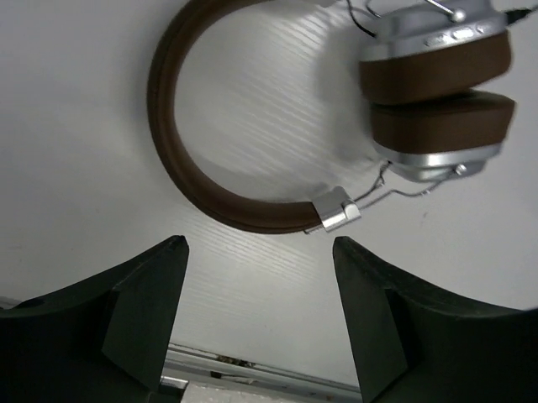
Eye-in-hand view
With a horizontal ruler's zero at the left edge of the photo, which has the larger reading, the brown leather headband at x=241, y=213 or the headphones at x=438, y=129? the headphones
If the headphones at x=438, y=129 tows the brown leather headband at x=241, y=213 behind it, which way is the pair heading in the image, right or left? right
